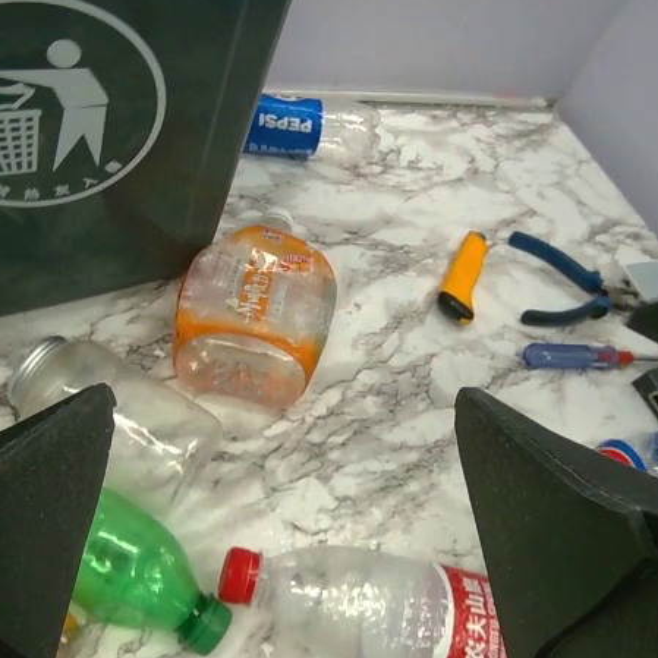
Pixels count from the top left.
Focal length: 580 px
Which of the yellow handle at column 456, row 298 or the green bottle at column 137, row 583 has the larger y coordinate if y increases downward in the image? the green bottle
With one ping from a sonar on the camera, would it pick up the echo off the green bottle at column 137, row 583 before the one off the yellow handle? yes
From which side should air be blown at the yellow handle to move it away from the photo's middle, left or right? left
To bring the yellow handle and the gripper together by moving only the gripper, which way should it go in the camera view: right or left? right
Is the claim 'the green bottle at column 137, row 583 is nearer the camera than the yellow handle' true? yes
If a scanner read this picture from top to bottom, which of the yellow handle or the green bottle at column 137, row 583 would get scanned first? the yellow handle
